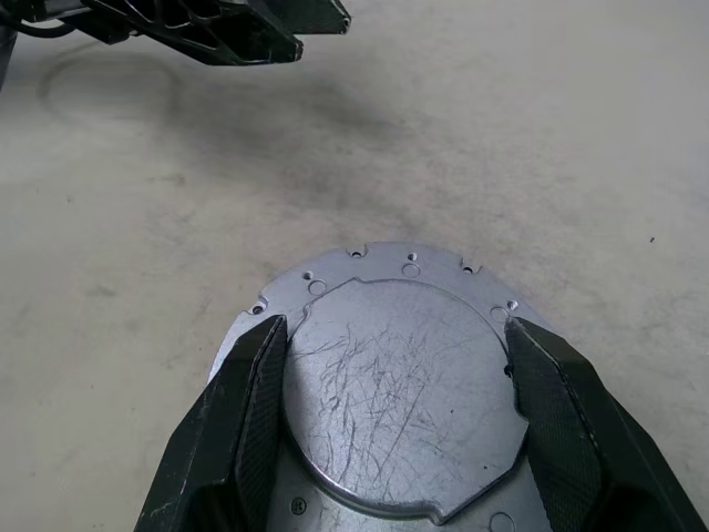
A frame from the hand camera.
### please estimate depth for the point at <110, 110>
0.202m

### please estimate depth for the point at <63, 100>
0.207m

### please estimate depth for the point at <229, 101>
0.204m

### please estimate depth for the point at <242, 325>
0.107m

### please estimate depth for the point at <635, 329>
0.133m

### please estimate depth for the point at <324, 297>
0.110m

